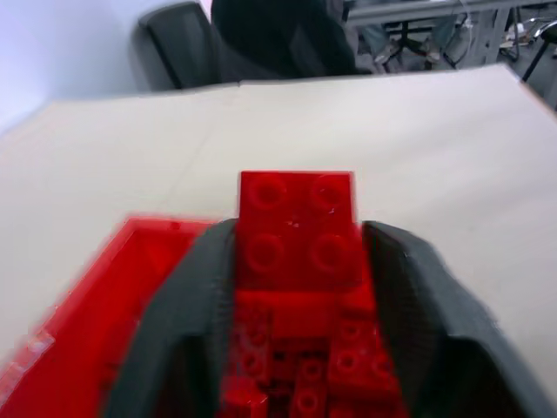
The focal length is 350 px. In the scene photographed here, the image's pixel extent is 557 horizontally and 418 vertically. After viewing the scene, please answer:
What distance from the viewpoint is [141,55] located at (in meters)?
0.843

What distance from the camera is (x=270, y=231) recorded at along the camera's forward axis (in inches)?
3.66

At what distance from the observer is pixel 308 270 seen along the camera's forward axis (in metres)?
0.090

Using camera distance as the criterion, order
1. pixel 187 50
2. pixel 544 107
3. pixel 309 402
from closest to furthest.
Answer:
pixel 309 402 < pixel 544 107 < pixel 187 50

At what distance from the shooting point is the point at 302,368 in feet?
0.549

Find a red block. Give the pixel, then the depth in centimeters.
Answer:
[298, 230], 9.3 centimeters

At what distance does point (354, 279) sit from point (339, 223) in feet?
0.051

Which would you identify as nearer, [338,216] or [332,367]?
[338,216]

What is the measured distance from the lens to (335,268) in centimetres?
9.0

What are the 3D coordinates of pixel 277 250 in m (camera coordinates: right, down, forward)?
(0.000, 0.011, 0.091)

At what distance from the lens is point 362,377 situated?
0.156 meters

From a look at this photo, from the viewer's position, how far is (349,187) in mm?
98

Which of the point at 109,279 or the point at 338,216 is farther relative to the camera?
the point at 109,279

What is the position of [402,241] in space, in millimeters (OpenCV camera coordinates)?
(29, 7, 79)

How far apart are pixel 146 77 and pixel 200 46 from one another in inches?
8.65

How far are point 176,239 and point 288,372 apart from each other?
0.319ft

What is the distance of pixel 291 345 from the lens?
0.178 meters
